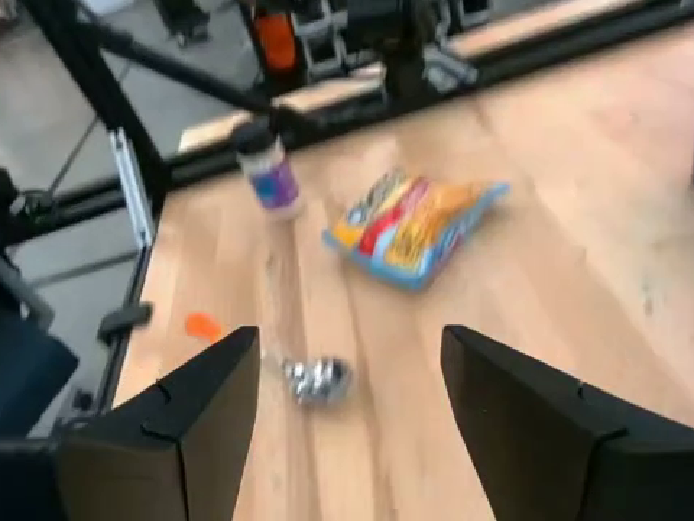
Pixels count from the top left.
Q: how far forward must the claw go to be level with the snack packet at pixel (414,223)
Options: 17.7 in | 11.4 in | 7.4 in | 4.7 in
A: 11.4 in
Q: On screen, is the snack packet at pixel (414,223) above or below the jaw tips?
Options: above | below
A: above
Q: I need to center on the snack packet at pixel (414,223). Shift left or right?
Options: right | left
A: right
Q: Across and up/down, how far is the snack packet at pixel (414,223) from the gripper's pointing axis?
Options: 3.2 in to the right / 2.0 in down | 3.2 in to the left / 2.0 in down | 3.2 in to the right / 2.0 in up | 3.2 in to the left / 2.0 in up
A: 3.2 in to the right / 2.0 in down
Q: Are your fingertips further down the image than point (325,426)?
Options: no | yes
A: no
